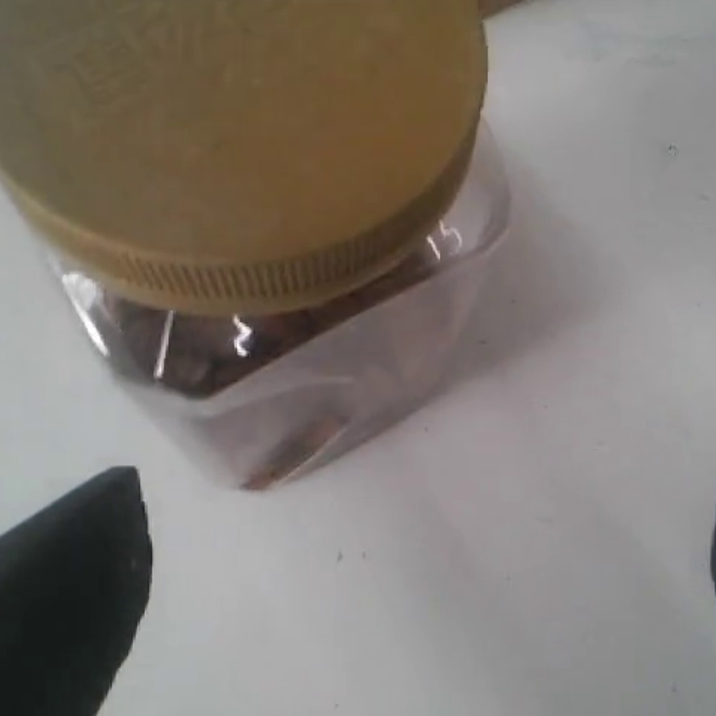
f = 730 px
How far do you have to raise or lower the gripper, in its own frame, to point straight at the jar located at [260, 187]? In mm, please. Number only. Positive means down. -50
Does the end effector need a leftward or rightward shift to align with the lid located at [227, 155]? left
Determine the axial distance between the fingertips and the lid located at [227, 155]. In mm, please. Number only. 25
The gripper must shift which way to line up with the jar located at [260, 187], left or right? left
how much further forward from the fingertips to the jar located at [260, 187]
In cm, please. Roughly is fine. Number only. 2
